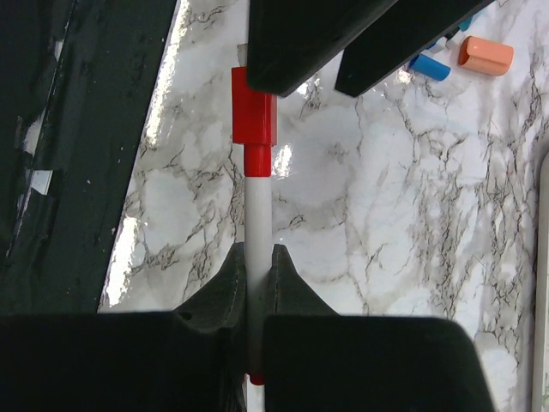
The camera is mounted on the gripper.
I want to know how far the orange cap seen at (486, 53) is from the camera. Report lengths in centimeters. Answer: approximately 26.0 cm
How far into the scene is the blue cap seen at (429, 65), counting from the camera in centimeters? Answer: approximately 26.0 cm
Compare the depth of the marble table seen at (360, 223) and the red cap seen at (255, 120); which is closer to the camera? Answer: the red cap
